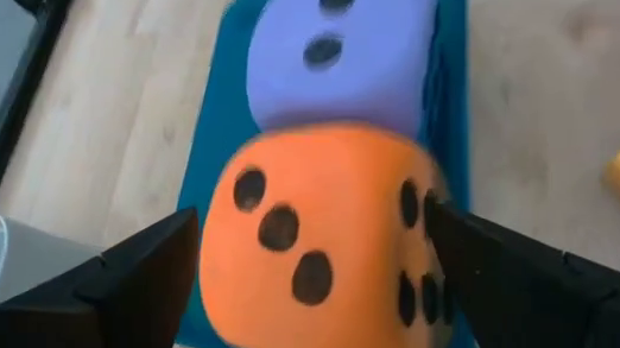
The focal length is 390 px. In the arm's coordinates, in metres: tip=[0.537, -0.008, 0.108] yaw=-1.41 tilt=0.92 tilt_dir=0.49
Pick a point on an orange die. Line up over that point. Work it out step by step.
Orange die: pixel (328, 235)
Spot straight below the gripper: (329, 233)
Offset right in the image ≈ 0.000 m
Offset up in the image ≈ -0.001 m
Image right, in the arm's axes = (cos(yaw), sin(yaw)) = (cos(-1.41), sin(-1.41)) = (0.160, -0.987)
Image up, in the arm's axes = (-sin(yaw), cos(yaw)) = (0.987, 0.160)
Move = offset right × image right + offset up × image up = 0.000 × (0.160, -0.987) + (-0.001) × (0.987, 0.160) = (-0.001, 0.000) m
New position = tip + move = (0.537, -0.008) + (-0.001, 0.000) = (0.536, -0.008) m
Length of the move = √((-0.001)² + 0.000²) = 0.001 m
Already lined up (within 0.02 m)? 0.001 < 0.02, so yes
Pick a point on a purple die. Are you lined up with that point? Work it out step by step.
Purple die: pixel (336, 46)
Spot straight below the gripper: (329, 233)
Offset right in the image ≈ 0.009 m
Offset up in the image ≈ 0.075 m
Image right, in the arm's axes = (cos(yaw), sin(yaw)) = (cos(-1.41), sin(-1.41)) = (0.160, -0.987)
Image up, in the arm's axes = (-sin(yaw), cos(yaw)) = (0.987, 0.160)
Move = offset right × image right + offset up × image up = 0.009 × (0.160, -0.987) + 0.075 × (0.987, 0.160) = (0.075, 0.003) m
New position = tip + move = (0.537, -0.008) + (0.075, 0.003) = (0.612, -0.005) m
Length of the move = √(0.075² + 0.003²) = 0.075 m
Lined up (within 0.02 m)? 0.075 ≥ 0.02, so no
